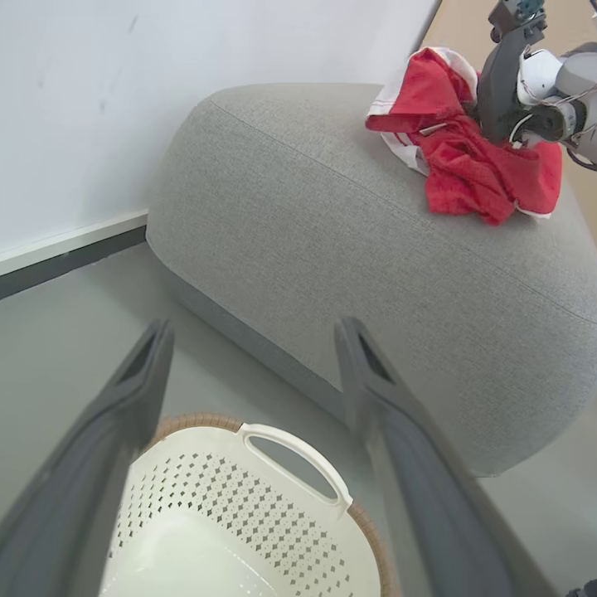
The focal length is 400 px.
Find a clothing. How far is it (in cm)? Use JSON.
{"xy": [492, 181], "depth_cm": 37.4}
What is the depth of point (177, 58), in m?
0.552
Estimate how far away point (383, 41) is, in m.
1.029
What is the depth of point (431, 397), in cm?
42.5
